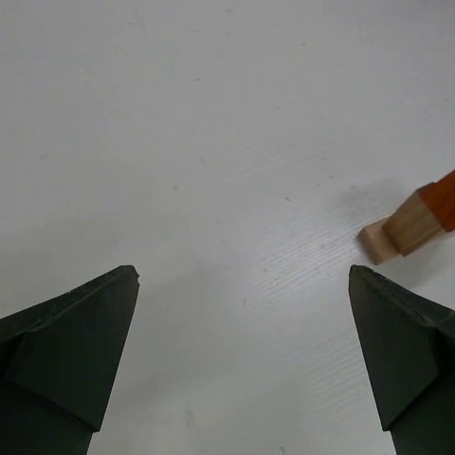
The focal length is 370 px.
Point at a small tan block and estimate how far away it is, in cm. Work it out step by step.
Position in the image: (379, 248)
Opposite edges: (371, 223), (386, 260)
Size in the image = sqrt((386 - 371)**2 + (260 - 223)**2) = 40 px
Physical size ~ 3.0 cm
Distance from the camera = focal length * physical size / size in the image = 370 * 3.0 / 40 = 27.8 cm
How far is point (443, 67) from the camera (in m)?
0.369
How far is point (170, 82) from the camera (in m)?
0.343
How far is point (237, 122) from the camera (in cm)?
33.0
